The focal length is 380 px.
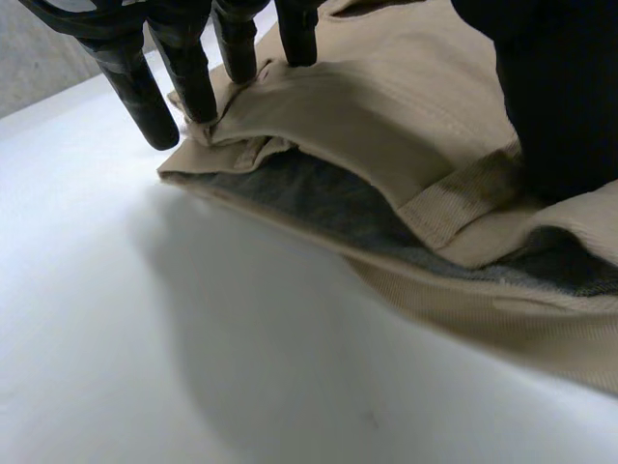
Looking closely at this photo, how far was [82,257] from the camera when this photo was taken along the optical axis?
0.26 meters

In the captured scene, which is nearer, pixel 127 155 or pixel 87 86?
pixel 127 155

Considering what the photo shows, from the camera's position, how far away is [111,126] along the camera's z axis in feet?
1.29

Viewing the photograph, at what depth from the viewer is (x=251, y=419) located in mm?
168

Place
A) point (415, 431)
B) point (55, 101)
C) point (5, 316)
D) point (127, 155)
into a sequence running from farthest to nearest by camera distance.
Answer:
point (55, 101) > point (127, 155) > point (5, 316) > point (415, 431)

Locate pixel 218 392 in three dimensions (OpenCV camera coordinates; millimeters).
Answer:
(-43, 75, 179)

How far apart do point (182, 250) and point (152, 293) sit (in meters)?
0.03

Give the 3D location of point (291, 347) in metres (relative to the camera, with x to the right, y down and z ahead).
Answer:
(-0.009, 0.056, 0.189)

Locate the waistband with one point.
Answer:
[387, 126]

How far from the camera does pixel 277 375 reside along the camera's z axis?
7.08 inches

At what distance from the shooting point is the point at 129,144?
0.36 meters

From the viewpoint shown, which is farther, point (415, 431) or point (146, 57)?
point (146, 57)

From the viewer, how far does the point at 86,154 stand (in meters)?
0.36

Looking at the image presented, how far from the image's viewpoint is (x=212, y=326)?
0.674 feet

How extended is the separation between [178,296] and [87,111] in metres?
0.32

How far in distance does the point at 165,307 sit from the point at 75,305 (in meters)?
0.06

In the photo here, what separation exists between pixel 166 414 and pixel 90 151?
11.25 inches

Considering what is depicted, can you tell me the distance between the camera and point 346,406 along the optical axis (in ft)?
0.54
